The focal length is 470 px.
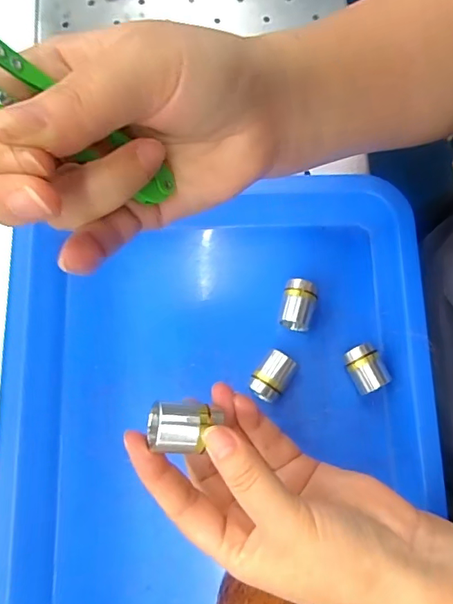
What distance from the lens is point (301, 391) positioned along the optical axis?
0.30 metres

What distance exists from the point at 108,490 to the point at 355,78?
0.904ft

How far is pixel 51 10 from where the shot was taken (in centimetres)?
41.8

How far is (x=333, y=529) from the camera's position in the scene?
0.591 ft

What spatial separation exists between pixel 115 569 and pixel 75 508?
4.6 cm

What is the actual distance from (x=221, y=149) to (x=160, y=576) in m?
0.25

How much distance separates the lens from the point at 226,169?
0.664 feet

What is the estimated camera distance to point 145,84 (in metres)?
0.16

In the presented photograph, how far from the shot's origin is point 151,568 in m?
0.28

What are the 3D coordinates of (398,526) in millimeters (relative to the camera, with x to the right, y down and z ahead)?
(79, 103, 193)

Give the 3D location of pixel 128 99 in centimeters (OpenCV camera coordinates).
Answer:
(-2.8, -6.1, 15.8)

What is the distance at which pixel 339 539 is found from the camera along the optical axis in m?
0.18

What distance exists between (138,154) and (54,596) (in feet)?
0.86

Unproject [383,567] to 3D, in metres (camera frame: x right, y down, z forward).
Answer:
(0.066, 0.111, 0.175)

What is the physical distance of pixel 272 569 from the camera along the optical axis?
18.7cm

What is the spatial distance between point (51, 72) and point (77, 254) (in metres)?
0.06

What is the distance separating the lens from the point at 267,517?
185 mm

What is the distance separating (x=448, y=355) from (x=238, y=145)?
0.20m
